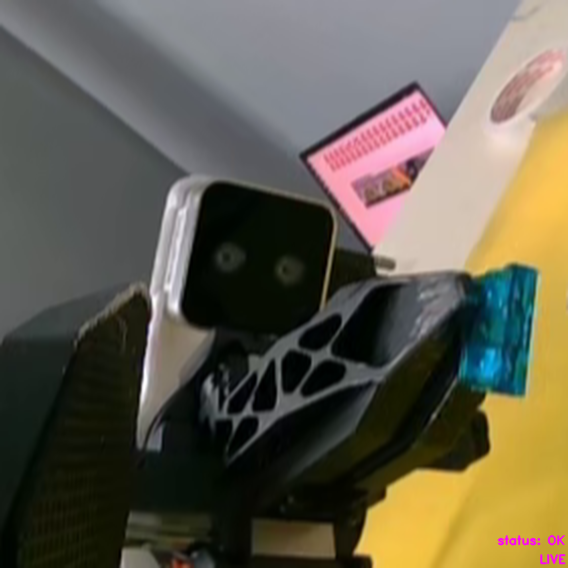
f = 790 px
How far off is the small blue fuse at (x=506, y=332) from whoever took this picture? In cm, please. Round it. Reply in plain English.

The small blue fuse at (x=506, y=332) lies at roughly 11 centimetres from the camera.

